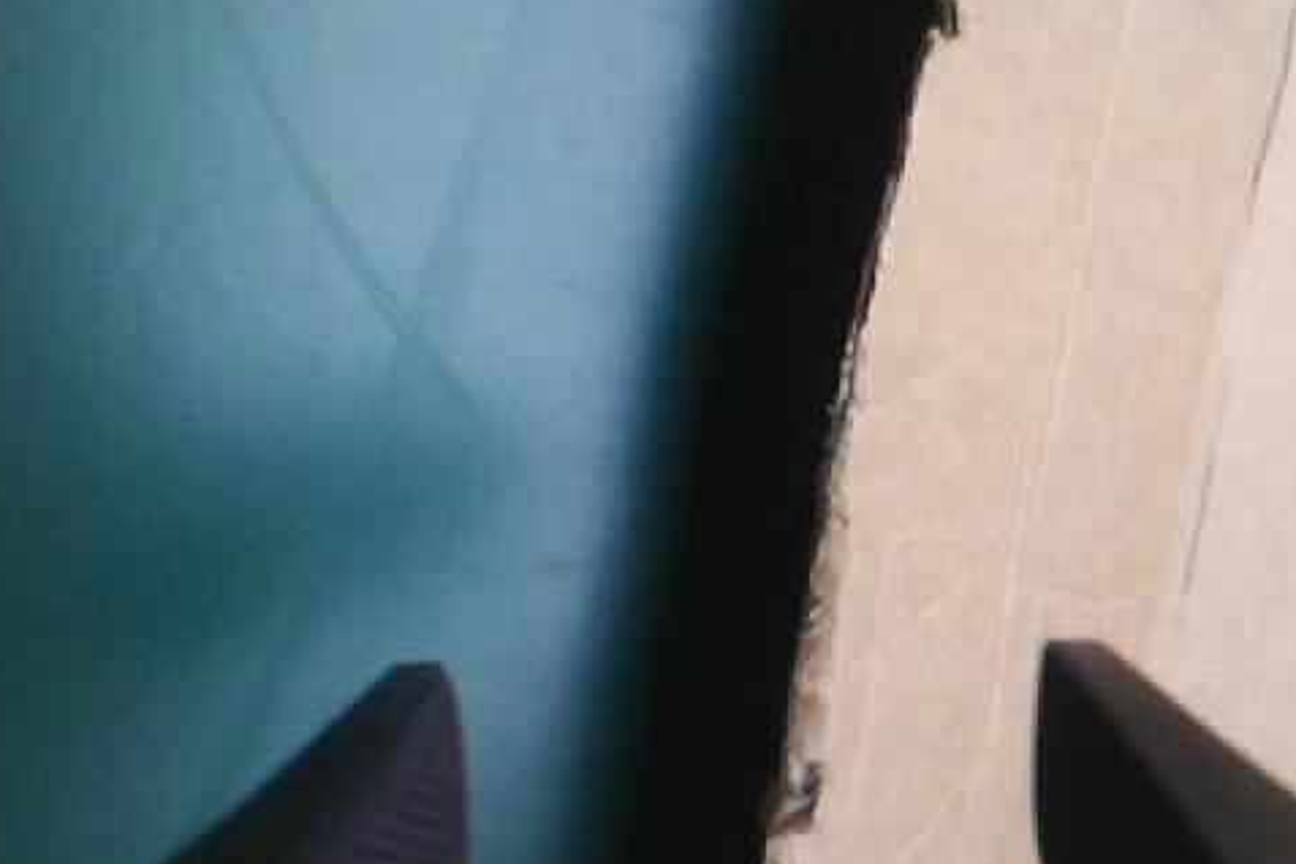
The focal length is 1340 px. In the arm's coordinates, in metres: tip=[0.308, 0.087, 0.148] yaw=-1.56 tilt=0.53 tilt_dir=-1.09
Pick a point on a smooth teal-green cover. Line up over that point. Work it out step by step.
Smooth teal-green cover: at (305, 137)
Going straight down, the gripper lands at: (499, 574)
Offset right in the picture ≈ -0.021 m
Offset up in the picture ≈ 0.058 m
Picture right, in the arm's axes = (cos(yaw), sin(yaw)) = (cos(-1.56), sin(-1.56)) = (0.011, -1.000)
Picture up, in the arm's axes = (-sin(yaw), cos(yaw)) = (1.000, 0.011)
Move = offset right * picture right + offset up * picture up = -0.021 * (0.011, -1.000) + 0.058 * (1.000, 0.011) = (0.058, 0.022) m
New position = tip + move = (0.308, 0.087) + (0.058, 0.022) = (0.366, 0.109) m
Length of the move = sqrt(0.058^2 + 0.022^2) = 0.062 m
Lined up before moving (within 0.02 m)? 0.062 >= 0.02, so no
